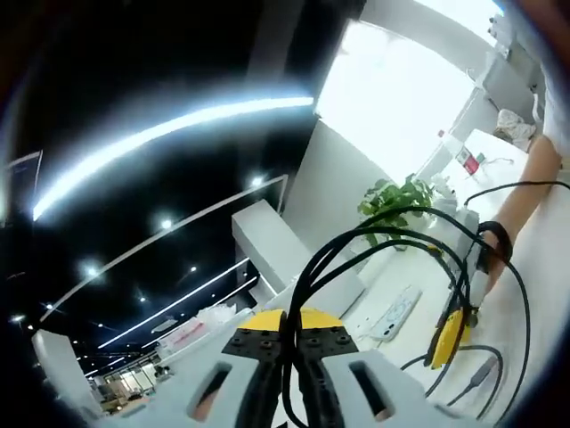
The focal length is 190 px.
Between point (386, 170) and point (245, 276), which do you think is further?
point (245, 276)

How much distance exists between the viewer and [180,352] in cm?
43.6

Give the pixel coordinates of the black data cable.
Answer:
[394, 211]

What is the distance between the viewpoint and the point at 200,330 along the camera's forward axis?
0.531 metres

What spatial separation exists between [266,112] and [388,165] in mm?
1843

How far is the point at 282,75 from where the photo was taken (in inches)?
77.60

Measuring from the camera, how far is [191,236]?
3.254 meters

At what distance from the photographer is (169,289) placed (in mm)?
3691

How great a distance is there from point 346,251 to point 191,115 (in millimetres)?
3215

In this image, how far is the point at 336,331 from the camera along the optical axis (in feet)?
0.235

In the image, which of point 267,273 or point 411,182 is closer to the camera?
point 411,182

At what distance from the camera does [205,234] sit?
11.381 ft

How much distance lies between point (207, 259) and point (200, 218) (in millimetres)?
1392

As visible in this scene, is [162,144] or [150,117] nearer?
[150,117]

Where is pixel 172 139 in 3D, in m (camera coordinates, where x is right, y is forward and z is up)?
(-1.398, 1.741, 0.910)

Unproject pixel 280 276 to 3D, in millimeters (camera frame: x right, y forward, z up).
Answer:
(-166, 2817, -922)

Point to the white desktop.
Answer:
(533, 268)

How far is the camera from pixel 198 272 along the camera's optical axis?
13.498 feet

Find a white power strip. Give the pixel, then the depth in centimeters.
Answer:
(392, 313), 35.1 centimeters

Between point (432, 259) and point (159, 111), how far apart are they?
238.3 centimetres
